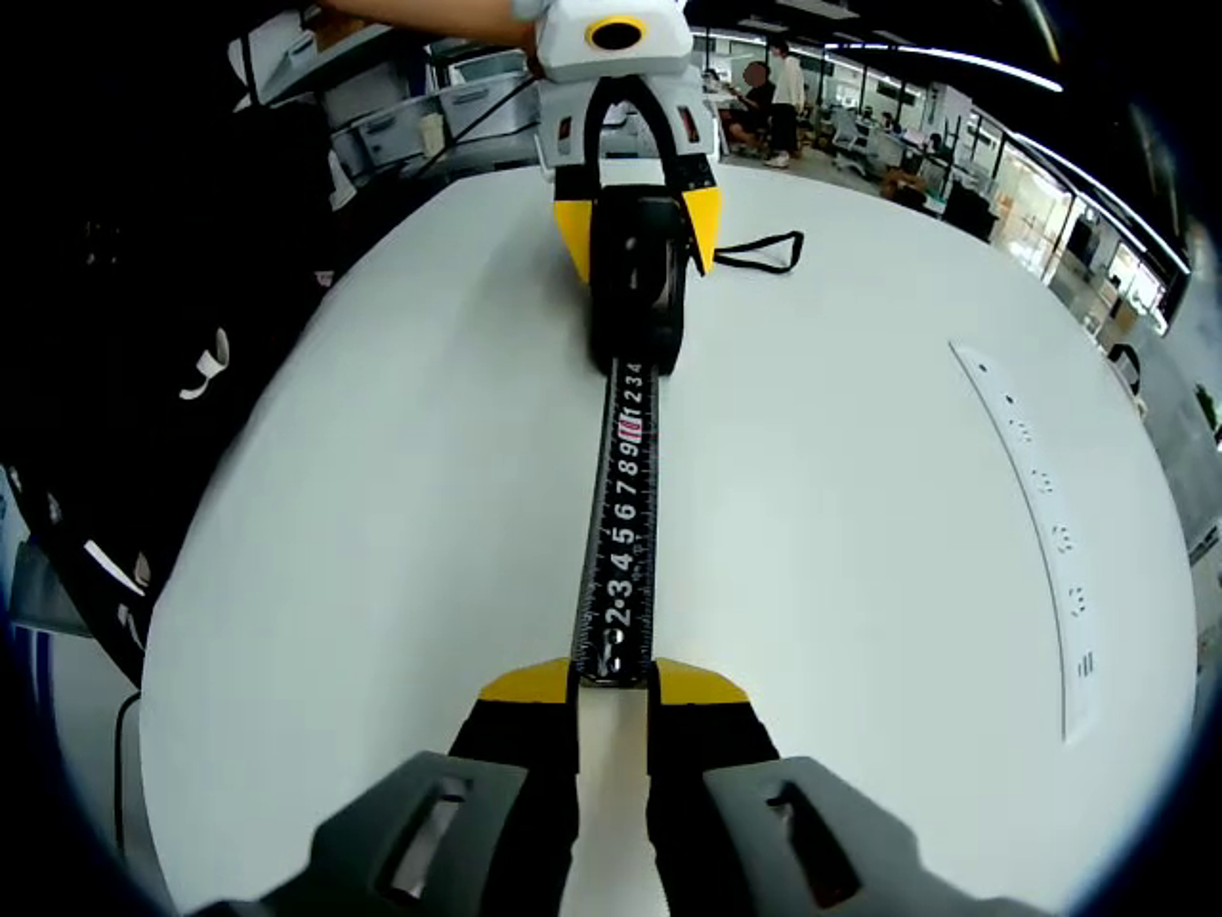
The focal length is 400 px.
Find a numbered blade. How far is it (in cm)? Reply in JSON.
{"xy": [613, 640], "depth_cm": 12.0}
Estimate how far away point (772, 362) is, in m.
0.207
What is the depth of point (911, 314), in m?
0.244
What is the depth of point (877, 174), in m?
2.822
